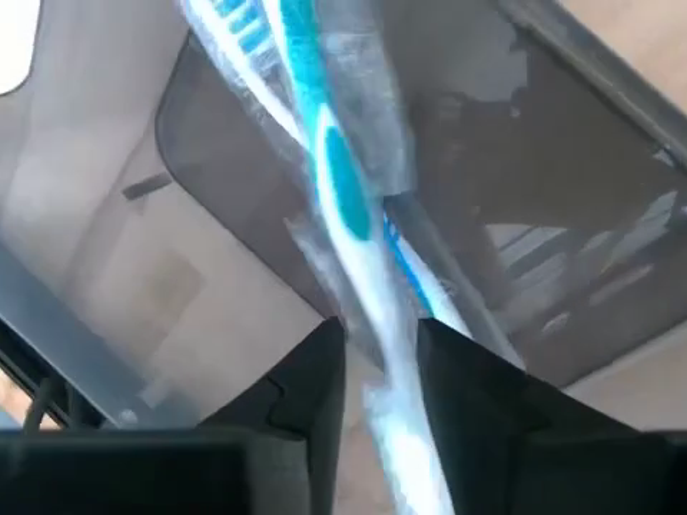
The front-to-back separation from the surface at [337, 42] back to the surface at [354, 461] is 8.3 centimeters.
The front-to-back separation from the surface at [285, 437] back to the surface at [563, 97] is 6.5 centimeters.
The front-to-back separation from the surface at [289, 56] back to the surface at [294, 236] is 5.3 centimeters.
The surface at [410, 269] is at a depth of 15.0 centimeters.
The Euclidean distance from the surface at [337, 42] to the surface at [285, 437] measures 10.7 centimeters.
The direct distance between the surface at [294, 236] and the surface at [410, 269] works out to 4.8 centimeters.
